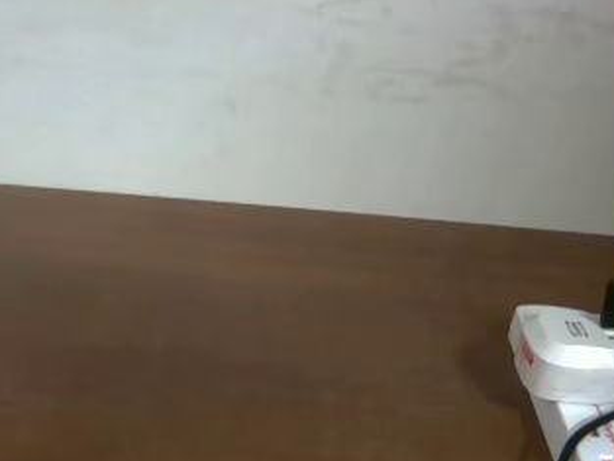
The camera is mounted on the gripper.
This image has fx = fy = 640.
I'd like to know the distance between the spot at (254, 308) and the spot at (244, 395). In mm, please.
roughly 98 mm

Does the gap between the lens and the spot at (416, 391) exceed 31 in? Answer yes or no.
no

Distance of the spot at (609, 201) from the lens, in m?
roughly 0.623 m

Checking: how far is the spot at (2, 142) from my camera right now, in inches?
roughly 24.1 in

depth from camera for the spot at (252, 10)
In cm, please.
roughly 55.7 cm

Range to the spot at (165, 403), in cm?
roughly 35.9 cm

